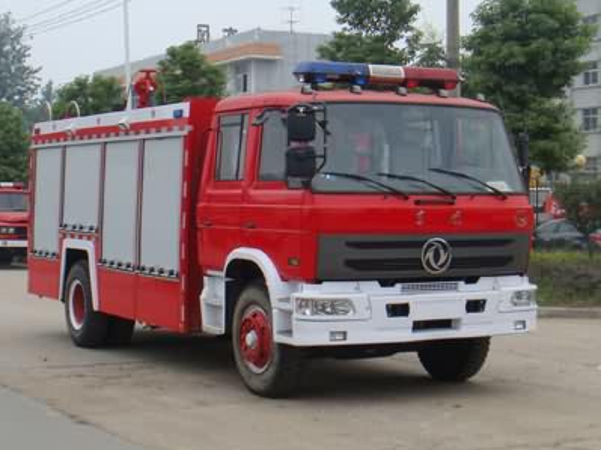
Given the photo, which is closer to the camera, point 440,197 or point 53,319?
point 440,197

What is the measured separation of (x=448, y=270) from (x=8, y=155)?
3729 centimetres

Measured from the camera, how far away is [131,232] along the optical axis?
12.3m

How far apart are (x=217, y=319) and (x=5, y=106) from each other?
37.3 meters

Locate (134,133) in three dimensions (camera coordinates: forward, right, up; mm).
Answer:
(12291, -1713, 950)

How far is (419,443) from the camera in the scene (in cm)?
829

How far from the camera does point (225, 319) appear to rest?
10.6m

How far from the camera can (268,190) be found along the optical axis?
32.5 feet

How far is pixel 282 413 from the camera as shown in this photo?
31.2 ft

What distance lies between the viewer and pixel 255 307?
33.2ft

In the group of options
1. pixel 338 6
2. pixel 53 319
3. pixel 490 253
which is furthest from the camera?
pixel 338 6

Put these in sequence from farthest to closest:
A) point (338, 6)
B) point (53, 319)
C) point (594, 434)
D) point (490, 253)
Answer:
point (338, 6), point (53, 319), point (490, 253), point (594, 434)

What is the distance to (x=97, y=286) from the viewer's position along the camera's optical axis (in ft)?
42.9

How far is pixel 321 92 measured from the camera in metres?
10.0

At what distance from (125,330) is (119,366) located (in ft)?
5.00

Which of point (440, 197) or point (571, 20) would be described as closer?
point (440, 197)

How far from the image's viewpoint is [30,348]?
1376 centimetres

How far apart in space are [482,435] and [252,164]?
3.13 metres

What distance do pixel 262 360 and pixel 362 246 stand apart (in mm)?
1415

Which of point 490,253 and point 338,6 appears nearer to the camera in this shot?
point 490,253

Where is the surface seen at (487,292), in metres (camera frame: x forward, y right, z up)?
(10.06, 1.58, -0.57)

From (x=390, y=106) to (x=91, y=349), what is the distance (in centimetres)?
539

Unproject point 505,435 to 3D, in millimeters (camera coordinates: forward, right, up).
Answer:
(8511, 1463, -1506)
